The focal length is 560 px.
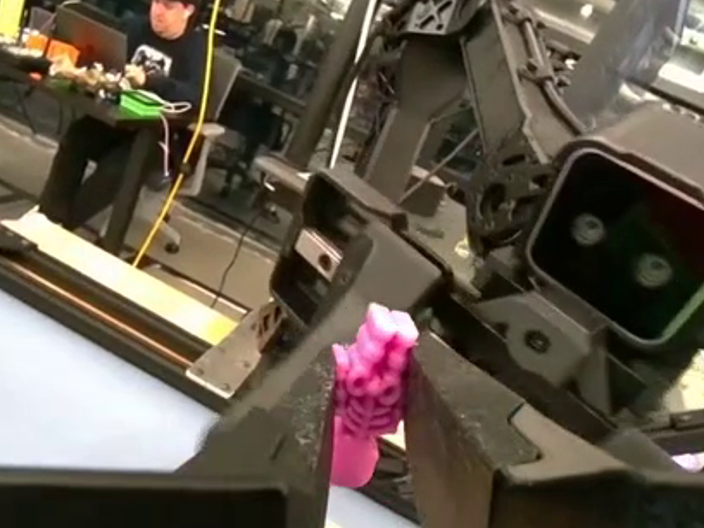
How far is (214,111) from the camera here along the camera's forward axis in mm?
2491

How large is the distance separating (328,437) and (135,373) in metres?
0.50

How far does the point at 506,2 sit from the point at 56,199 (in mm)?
2335

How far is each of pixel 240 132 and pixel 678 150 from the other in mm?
3274

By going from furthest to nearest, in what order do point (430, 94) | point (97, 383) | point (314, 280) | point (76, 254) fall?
point (76, 254) → point (97, 383) → point (430, 94) → point (314, 280)

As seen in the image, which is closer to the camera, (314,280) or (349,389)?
(349,389)

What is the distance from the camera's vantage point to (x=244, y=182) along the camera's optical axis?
3.32 m

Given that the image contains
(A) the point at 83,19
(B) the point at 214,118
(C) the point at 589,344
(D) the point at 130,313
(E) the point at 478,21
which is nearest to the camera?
(C) the point at 589,344

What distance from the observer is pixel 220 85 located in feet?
8.43

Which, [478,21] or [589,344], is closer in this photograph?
[589,344]

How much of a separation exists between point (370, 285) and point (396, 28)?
1.154 ft

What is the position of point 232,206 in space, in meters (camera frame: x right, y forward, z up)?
(-0.730, 3.317, 0.349)

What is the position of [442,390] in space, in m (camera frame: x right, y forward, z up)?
(0.012, 0.080, -0.018)

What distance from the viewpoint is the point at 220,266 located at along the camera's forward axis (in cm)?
273.1

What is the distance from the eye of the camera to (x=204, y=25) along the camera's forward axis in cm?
237.5

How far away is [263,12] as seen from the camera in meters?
3.12

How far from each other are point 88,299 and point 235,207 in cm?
280.2

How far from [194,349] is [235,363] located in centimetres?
4.9

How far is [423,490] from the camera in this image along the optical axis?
83 mm

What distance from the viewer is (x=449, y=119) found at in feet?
1.55

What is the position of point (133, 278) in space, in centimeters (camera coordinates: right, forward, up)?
(-26.9, 66.3, -1.8)

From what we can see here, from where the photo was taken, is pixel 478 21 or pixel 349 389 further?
pixel 478 21

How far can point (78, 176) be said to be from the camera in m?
2.29
